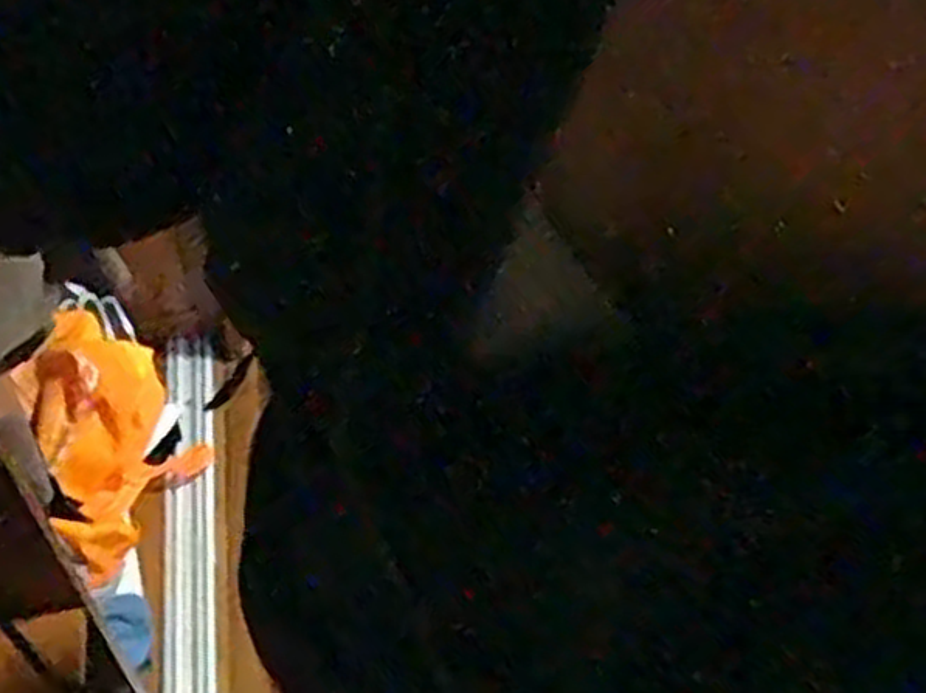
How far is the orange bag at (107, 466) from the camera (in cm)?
133.3
